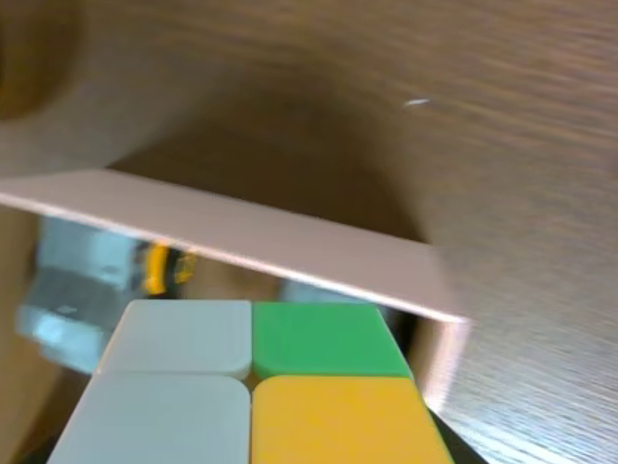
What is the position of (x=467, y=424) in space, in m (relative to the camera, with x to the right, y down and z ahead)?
(0.083, 0.102, 0.266)

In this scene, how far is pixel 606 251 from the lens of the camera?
24.1cm

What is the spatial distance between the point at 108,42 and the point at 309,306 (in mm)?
226

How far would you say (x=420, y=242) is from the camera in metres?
0.251

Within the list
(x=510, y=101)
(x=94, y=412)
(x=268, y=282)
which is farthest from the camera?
(x=268, y=282)

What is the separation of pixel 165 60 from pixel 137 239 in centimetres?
10.5

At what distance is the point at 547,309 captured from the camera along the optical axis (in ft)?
0.820

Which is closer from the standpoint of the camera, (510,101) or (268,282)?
(510,101)

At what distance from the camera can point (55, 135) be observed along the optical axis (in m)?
0.265

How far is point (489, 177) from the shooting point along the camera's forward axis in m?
0.241

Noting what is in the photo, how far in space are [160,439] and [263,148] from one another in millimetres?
204

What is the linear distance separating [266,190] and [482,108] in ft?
0.359

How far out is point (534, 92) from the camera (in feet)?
0.761

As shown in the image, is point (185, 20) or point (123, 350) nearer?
point (123, 350)

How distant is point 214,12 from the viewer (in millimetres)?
242

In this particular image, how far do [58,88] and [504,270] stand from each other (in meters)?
0.259

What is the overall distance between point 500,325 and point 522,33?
13.7 cm

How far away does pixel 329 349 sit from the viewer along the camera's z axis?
8.1cm

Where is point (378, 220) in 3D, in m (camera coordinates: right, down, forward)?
(0.034, -0.006, 0.251)

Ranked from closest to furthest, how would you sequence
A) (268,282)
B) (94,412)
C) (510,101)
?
(94,412) < (510,101) < (268,282)

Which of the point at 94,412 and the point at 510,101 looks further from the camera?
the point at 510,101

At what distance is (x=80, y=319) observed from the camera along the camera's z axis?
0.653ft

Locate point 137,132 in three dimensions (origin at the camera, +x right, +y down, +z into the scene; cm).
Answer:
(-9.6, -5.6, 25.9)
